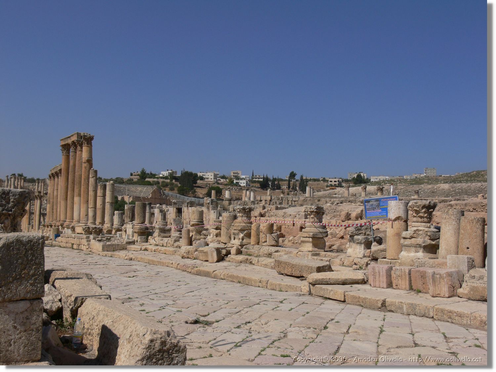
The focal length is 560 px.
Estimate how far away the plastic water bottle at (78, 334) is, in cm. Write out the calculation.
Endpoints: (79, 317), (76, 348)
Real span ≈ 32.9 cm
Span in the image = √((79 - 76)² + (348 - 317)²) = 31 px
Depth = focal length · real span / span in the image = 560 · 32.9 / 31 = 594.3 cm
